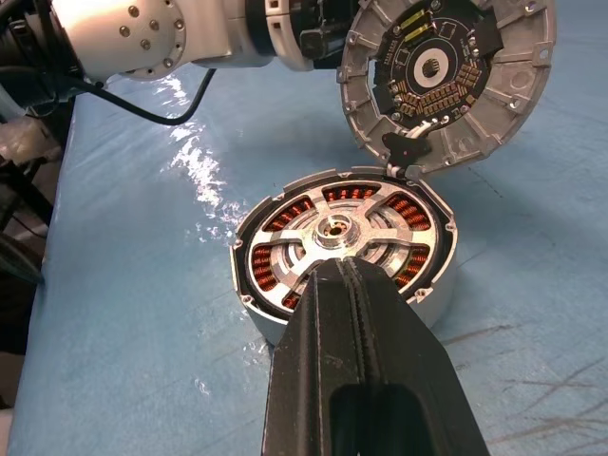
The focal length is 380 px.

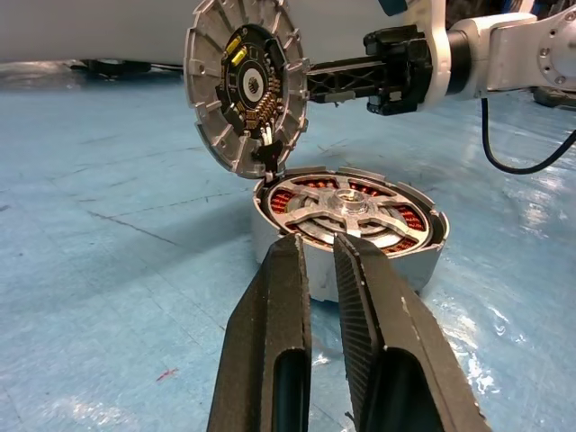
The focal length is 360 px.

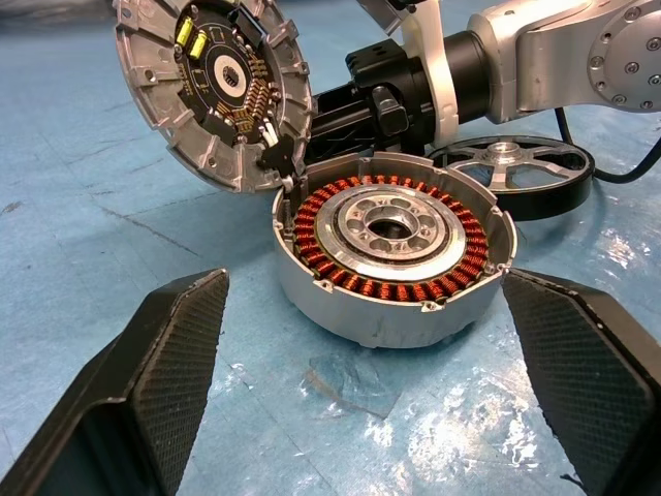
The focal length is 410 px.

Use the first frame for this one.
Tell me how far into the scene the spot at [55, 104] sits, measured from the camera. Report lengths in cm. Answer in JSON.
{"answer_cm": 23.1}

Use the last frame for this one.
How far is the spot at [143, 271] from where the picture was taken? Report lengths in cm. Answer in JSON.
{"answer_cm": 17.2}

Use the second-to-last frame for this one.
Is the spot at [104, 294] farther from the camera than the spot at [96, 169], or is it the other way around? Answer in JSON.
{"answer": "spot at [96, 169]"}

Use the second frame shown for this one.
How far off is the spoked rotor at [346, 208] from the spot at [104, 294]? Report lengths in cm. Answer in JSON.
{"answer_cm": 11.3}

